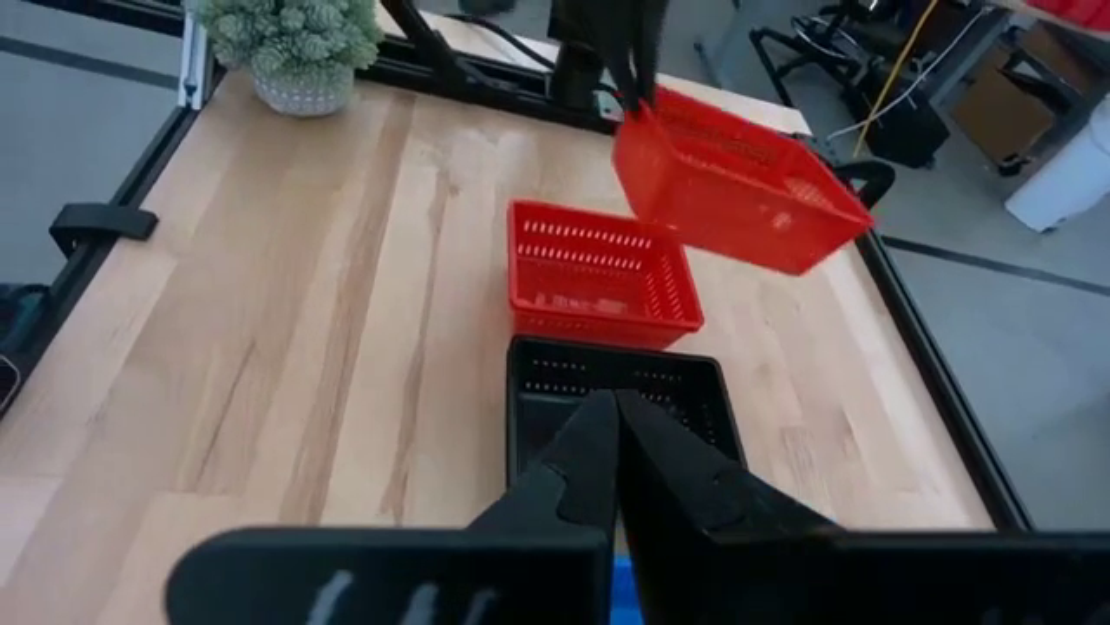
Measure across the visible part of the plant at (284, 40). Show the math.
Real size ≈ 13.6 cm
Opposite edges: (212, 40), (380, 40)
Size in pixels = 380 - 212 = 168 px
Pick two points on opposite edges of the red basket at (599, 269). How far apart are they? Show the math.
Real size ≈ 15.8 cm
Opposite edges: (509, 265), (693, 287)
Size in pixels = sqrt((693 - 509)^2 + (287 - 265)^2) = 185 px
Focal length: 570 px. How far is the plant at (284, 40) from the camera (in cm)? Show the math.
Distance = focal length * real size / size in pixels = 570 * 13.6 / 168 = 46.1 cm
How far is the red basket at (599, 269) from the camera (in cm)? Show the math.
Distance = focal length * real size / size in pixels = 570 * 15.8 / 185 = 48.7 cm
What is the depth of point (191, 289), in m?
0.402
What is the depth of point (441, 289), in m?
0.464
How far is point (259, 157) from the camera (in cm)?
49.9
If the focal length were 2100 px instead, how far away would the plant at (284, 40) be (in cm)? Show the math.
Distance = focal length * real size / size in pixels = 2100 * 13.6 / 168 = 170.0 cm
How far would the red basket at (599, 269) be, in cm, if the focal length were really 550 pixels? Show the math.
Distance = focal length * real size / size in pixels = 550 * 15.8 / 185 = 47.0 cm
